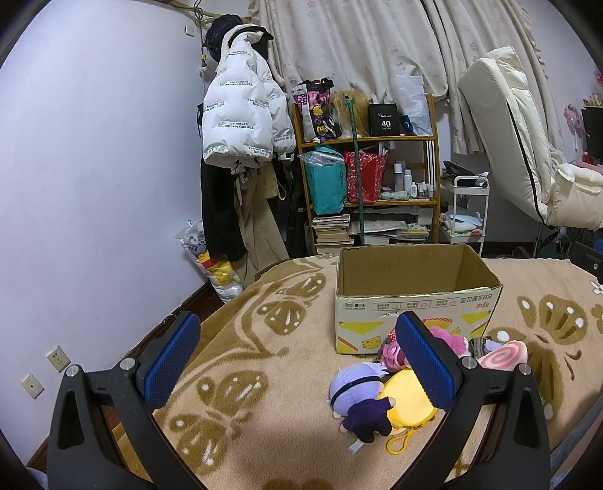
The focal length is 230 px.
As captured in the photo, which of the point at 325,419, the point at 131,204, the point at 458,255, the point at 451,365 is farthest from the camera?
the point at 131,204

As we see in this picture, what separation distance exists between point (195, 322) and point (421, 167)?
1.403 metres

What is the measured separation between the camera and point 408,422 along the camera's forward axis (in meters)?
0.182

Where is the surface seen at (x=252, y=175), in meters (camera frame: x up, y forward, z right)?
(0.342, 1.073, -0.220)

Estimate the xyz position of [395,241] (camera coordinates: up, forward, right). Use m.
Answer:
(0.025, 1.187, 0.527)

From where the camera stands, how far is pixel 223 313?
522 millimetres

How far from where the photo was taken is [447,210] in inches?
41.57

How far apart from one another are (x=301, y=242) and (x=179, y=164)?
2.648 ft

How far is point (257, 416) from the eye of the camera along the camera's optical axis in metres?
0.242

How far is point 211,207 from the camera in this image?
1.019m

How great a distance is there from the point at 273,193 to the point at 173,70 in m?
0.977

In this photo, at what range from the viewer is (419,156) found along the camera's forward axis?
1162 millimetres

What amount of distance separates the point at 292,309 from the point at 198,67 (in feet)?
5.065

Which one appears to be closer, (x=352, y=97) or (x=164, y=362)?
(x=164, y=362)

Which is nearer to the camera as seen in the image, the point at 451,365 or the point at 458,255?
the point at 451,365

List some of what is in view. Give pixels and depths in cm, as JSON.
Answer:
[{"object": "patterned blanket", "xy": [264, 377], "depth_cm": 30.5}]

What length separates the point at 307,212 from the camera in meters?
1.204

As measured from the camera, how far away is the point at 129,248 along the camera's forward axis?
84.9cm
